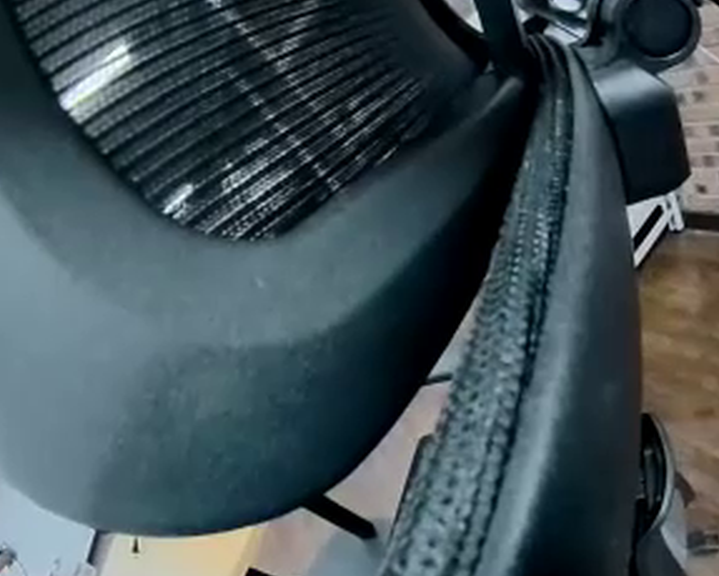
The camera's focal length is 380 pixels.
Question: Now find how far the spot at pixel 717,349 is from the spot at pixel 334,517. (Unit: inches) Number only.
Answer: 58

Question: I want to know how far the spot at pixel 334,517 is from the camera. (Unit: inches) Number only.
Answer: 48

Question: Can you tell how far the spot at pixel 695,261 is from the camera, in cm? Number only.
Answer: 117

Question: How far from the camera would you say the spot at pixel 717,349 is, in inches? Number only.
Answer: 35

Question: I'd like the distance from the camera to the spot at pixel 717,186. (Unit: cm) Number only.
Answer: 111

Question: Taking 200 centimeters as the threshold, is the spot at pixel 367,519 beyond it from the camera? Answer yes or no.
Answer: no

